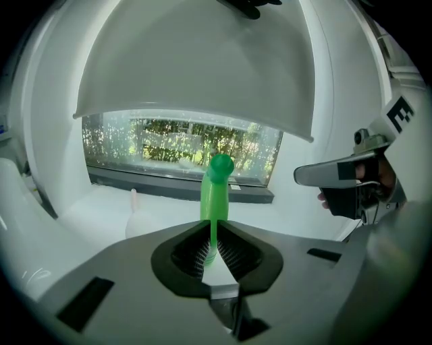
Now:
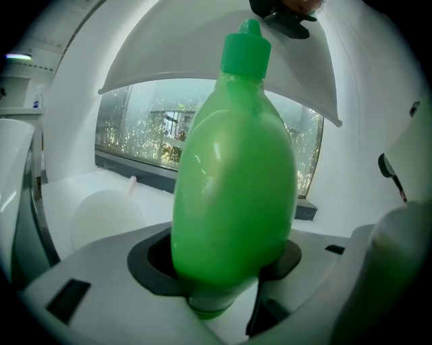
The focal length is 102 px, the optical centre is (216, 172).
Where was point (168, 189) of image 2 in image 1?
[165, 194]
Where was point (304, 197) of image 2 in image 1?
[266, 185]
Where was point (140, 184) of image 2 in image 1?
[141, 194]
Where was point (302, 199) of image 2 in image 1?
[264, 187]
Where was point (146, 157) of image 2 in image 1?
[136, 164]
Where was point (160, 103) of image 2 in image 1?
[141, 114]
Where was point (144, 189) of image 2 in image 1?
[147, 199]
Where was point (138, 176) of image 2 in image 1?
[137, 188]
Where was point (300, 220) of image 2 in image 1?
[261, 204]
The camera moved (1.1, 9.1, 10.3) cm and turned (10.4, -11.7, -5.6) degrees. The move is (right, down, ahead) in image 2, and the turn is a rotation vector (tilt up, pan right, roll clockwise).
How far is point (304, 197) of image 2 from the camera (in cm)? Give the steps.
Match in image 1: (266, 185)
Lens distortion: too large to triangulate
Estimated depth ≈ 30.2 cm
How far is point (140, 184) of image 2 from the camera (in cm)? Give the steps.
Match in image 1: (141, 194)
Lens distortion: too large to triangulate
Estimated depth ≈ 28.4 cm
